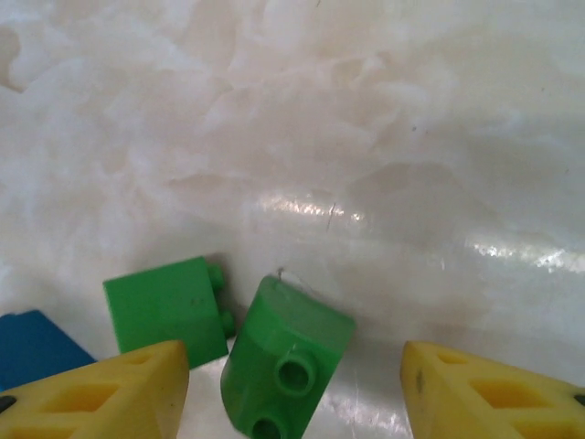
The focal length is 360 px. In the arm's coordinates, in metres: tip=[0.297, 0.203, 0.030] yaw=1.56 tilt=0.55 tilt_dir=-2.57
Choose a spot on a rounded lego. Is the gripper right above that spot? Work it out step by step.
Rounded lego: pixel (283, 357)
Where the gripper would land: (295, 359)
Error right in the picture: about 0.000 m
Error up in the picture: about 0.005 m
Picture right, in the arm's axes = (cos(yaw), sin(yaw)) = (cos(1.56), sin(1.56)) = (0.011, 1.000)
Picture up, in the arm's axes = (-sin(yaw), cos(yaw)) = (-1.000, 0.011)
Move = error right * picture right + error up * picture up = 0.000 * (0.011, 1.000) + 0.005 * (-1.000, 0.011) = (-0.005, 0.000) m
New position = tip + move = (0.297, 0.203) + (-0.005, 0.000) = (0.292, 0.203) m
Length of the move = sqrt((-0.005)^2 + 0.000^2) = 0.005 m
Lined up (within 0.02 m)? 0.005 < 0.02, so yes
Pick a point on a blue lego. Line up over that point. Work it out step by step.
Blue lego: pixel (32, 347)
Where the gripper would land: (295, 359)
Error right in the picture: about -0.099 m
Error up in the picture: about -0.008 m, after correcting for the viewing angle (in raw pixels, the point is above the landing spot)
Picture right, in the arm's axes = (cos(yaw), sin(yaw)) = (cos(1.56), sin(1.56)) = (0.011, 1.000)
Picture up, in the arm's axes = (-sin(yaw), cos(yaw)) = (-1.000, 0.011)
Move = error right * picture right + error up * picture up = -0.099 * (0.011, 1.000) + (-0.008) * (-1.000, 0.011) = (0.007, -0.099) m
New position = tip + move = (0.297, 0.203) + (0.007, -0.099) = (0.304, 0.104) m
Length of the move = sqrt(0.007^2 + (-0.099)^2) = 0.099 m
Lined up already (within 0.02 m)? 0.099 >= 0.02, so no
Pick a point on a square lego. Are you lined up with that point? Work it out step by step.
Square lego: pixel (168, 311)
Where the gripper would land: (295, 359)
Error right in the picture: about -0.039 m
Error up in the picture: about 0.010 m
Picture right, in the arm's axes = (cos(yaw), sin(yaw)) = (cos(1.56), sin(1.56)) = (0.011, 1.000)
Picture up, in the arm's axes = (-sin(yaw), cos(yaw)) = (-1.000, 0.011)
Move = error right * picture right + error up * picture up = -0.039 * (0.011, 1.000) + 0.010 * (-1.000, 0.011) = (-0.010, -0.039) m
New position = tip + move = (0.297, 0.203) + (-0.010, -0.039) = (0.287, 0.164) m
Length of the move = sqrt((-0.010)^2 + (-0.039)^2) = 0.040 m
Lined up (within 0.02 m)? 0.040 >= 0.02, so no
